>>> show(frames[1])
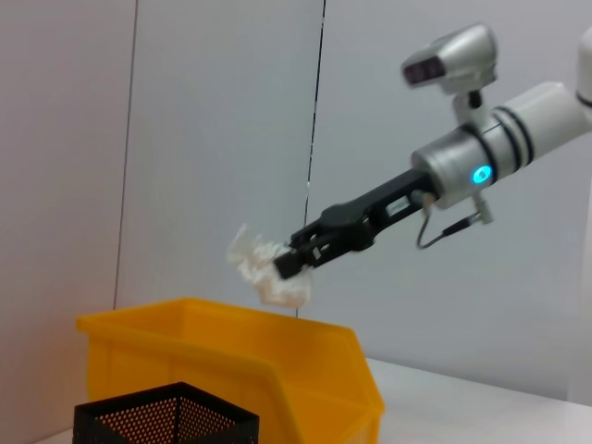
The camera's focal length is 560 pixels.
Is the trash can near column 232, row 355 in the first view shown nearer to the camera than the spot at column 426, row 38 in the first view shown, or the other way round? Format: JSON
{"result": "trash can near column 232, row 355 in the first view shown"}

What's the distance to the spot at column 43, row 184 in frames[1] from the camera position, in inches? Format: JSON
{"result_in": 18.8}

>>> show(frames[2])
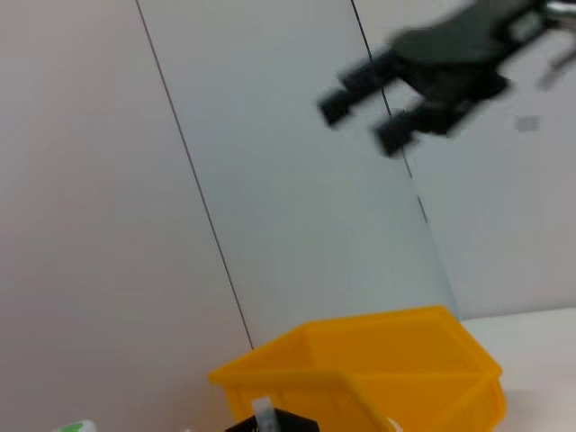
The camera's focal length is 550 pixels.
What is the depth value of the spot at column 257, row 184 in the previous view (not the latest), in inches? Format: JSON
{"result_in": 30.7}

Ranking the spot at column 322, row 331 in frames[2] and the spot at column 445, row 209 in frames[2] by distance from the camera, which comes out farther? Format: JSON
{"result": "spot at column 445, row 209 in frames[2]"}

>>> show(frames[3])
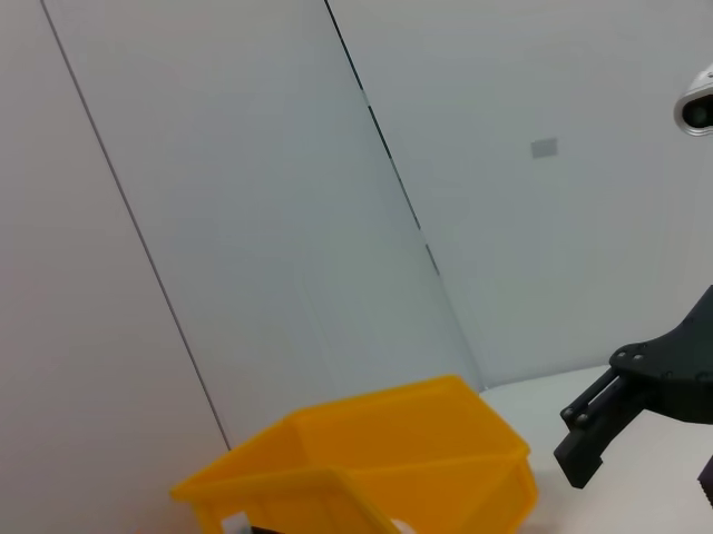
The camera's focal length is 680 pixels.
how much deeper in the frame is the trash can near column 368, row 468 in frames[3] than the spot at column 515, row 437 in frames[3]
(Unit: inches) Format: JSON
{"result_in": 3.5}

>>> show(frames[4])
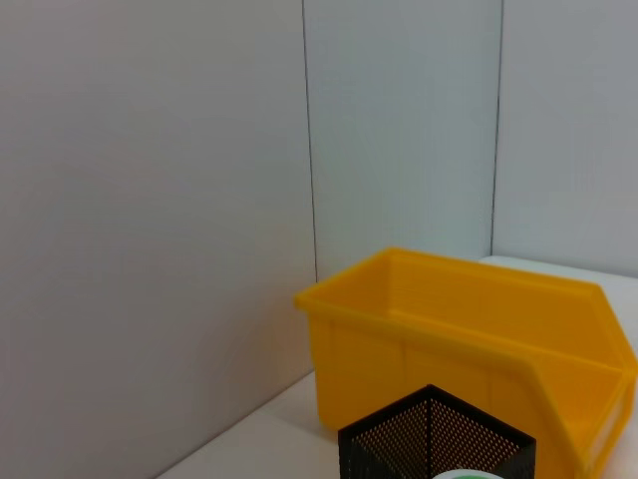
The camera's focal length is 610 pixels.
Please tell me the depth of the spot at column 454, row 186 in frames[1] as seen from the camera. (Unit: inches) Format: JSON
{"result_in": 19.5}

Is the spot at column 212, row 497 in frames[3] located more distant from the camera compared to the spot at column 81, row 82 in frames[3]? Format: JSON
{"result": false}

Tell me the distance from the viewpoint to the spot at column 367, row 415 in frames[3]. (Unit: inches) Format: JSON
{"result_in": 21.5}

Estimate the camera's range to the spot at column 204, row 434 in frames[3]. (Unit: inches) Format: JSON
{"result_in": 23.9}

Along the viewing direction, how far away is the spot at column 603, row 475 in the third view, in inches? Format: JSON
{"result_in": 20.9}

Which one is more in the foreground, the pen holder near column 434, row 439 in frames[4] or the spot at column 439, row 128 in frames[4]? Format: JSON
{"result": "pen holder near column 434, row 439 in frames[4]"}

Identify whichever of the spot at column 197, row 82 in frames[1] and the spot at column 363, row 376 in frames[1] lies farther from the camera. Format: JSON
{"result": "spot at column 197, row 82 in frames[1]"}

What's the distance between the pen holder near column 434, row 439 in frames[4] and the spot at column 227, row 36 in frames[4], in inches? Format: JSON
{"result_in": 12.3}

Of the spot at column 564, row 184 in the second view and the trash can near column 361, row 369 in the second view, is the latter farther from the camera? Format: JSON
{"result": false}

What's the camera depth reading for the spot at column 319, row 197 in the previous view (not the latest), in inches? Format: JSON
{"result_in": 31.4}

